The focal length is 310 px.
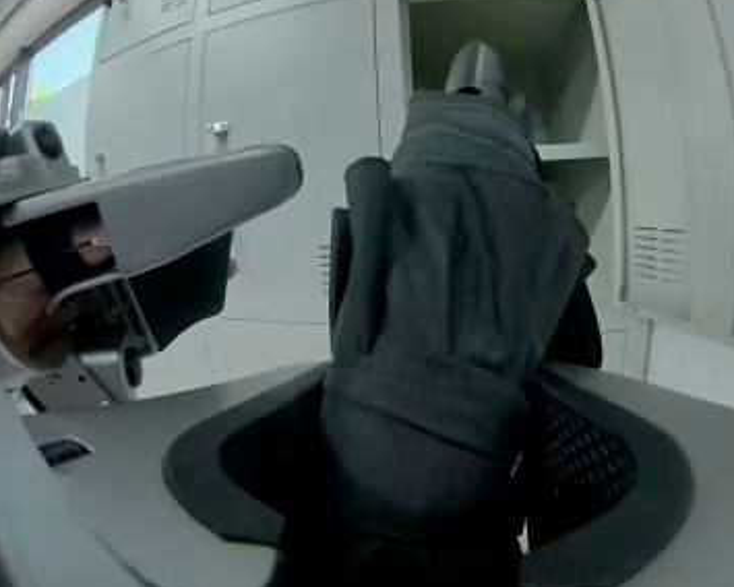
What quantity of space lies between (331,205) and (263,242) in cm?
10.6

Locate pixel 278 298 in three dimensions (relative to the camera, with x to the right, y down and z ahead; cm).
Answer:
(-11.5, 0.9, 41.6)

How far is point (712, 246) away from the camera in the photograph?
180 millimetres

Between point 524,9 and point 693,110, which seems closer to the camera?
point 693,110

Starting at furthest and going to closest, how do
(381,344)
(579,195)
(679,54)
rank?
1. (579,195)
2. (679,54)
3. (381,344)

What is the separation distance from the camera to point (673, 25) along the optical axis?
0.128m

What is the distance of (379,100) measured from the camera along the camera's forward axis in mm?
305

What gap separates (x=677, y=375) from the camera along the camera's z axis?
271 mm

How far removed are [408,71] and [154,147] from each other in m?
0.391

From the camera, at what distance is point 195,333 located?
0.474 meters

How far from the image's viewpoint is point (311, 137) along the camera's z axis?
338 millimetres

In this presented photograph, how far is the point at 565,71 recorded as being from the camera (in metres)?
0.398

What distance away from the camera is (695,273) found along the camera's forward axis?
204mm

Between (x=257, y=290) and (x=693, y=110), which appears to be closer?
(x=693, y=110)

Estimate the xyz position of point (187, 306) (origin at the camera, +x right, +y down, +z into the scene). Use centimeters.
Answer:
(-8.6, 1.0, 14.9)

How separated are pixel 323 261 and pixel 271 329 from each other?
125 mm

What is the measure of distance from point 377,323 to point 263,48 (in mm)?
411

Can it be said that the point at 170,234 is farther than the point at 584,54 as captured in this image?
No

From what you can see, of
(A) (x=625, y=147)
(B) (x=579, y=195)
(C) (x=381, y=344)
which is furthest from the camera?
(B) (x=579, y=195)

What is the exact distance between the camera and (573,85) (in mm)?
382

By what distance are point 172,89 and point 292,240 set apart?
11.71 inches

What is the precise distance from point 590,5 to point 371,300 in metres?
0.429

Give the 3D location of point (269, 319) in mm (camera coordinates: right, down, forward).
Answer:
(-128, 37, 428)
